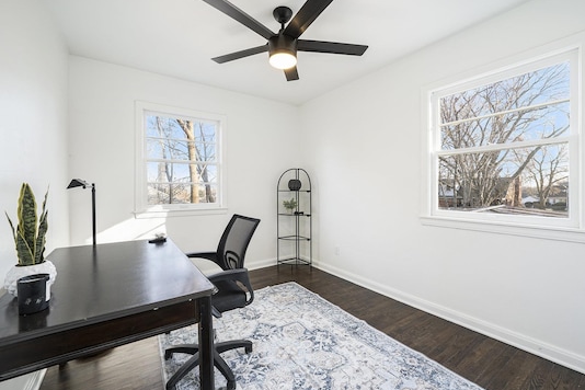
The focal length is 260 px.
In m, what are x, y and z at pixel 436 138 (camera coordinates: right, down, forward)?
(1.47, -0.58, 2.73)

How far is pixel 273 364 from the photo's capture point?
1851 millimetres

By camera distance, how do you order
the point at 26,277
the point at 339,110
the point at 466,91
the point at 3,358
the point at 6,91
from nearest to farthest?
the point at 3,358, the point at 26,277, the point at 6,91, the point at 466,91, the point at 339,110

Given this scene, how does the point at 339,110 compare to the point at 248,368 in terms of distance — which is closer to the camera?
the point at 248,368

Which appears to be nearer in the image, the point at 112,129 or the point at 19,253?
the point at 19,253

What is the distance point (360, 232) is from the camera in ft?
11.2

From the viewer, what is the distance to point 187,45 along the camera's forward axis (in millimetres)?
2513

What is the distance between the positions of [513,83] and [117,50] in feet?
12.3

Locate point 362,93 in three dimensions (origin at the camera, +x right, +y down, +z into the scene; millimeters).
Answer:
(882, -1305, 3362)

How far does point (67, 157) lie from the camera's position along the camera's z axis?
2568 millimetres

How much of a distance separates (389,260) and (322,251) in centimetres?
117

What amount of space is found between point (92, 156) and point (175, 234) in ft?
4.26

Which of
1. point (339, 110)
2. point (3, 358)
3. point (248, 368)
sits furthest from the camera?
point (339, 110)

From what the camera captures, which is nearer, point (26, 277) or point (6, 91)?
point (26, 277)

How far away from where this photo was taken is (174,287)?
44.7 inches

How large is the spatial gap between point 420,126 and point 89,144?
11.8ft

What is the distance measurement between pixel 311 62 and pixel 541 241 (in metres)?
2.65

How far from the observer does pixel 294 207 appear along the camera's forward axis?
4.19m

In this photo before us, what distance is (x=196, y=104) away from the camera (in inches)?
136

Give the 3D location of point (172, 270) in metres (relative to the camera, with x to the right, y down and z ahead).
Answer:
(-0.66, 0.41, 1.39)

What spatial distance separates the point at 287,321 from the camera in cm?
243

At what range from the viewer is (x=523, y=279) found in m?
2.14

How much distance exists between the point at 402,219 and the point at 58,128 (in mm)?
3517
